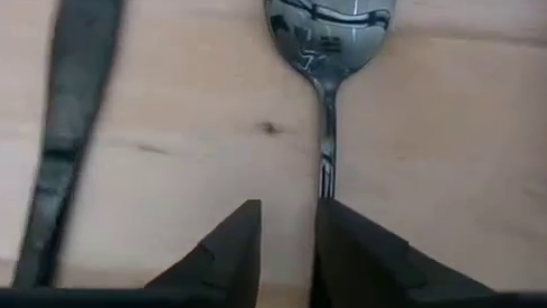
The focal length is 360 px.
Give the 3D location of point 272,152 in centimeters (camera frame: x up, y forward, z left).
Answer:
(0.0, 12.2, 0.1)

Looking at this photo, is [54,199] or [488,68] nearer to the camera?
[54,199]

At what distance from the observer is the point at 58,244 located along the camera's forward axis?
10.8cm

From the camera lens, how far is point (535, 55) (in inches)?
5.40

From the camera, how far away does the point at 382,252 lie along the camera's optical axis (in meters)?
0.072

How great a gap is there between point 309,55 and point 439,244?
0.246 ft

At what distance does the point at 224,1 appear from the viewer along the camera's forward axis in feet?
0.425

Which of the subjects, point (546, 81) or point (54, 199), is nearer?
point (54, 199)

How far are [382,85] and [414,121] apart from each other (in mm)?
17

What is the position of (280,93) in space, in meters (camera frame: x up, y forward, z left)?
(0.021, 0.125, -0.002)

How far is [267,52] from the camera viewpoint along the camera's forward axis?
12.7 centimetres

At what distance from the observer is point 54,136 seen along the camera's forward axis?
0.374 feet

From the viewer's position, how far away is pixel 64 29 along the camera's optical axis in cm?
12.1

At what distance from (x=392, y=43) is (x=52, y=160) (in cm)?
12.1

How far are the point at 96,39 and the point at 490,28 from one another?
5.57 inches

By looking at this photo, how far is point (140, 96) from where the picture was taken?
11.9cm

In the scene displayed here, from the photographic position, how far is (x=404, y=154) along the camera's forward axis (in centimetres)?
12.5

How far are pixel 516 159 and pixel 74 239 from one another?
0.149 m

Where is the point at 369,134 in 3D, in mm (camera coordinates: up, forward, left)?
(6, 125, -32)

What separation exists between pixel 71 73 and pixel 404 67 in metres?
0.114
